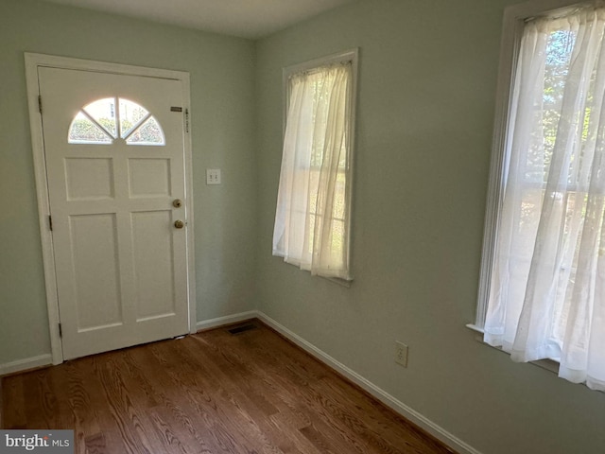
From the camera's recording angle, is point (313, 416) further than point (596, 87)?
Yes

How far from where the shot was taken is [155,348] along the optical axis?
118 inches

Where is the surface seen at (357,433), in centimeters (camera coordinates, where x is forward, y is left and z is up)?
(210, -29, -107)

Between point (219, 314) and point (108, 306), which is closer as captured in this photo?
point (108, 306)

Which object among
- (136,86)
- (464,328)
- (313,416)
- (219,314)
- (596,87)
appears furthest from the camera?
(219,314)

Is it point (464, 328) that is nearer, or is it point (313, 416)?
point (464, 328)

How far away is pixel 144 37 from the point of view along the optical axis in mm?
2744

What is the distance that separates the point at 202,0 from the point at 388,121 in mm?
1280

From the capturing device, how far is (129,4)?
2.42 metres

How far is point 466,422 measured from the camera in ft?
6.24

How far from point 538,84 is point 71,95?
2565 millimetres

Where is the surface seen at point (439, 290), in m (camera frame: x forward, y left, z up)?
(1.97, -0.66, -0.31)

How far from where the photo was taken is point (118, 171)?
2.74 meters

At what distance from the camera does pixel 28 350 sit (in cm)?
264

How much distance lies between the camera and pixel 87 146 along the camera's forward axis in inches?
103

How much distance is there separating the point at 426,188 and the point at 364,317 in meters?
0.89

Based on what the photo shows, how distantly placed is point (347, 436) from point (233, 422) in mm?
608

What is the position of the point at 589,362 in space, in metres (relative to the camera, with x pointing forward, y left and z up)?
(1.38, -0.98, -0.46)

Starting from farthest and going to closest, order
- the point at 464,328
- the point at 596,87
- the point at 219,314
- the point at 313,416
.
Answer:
the point at 219,314 → the point at 313,416 → the point at 464,328 → the point at 596,87

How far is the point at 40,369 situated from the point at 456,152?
284 cm

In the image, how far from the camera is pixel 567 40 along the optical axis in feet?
4.60

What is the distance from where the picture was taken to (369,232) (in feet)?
7.63

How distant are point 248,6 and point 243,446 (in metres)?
2.44
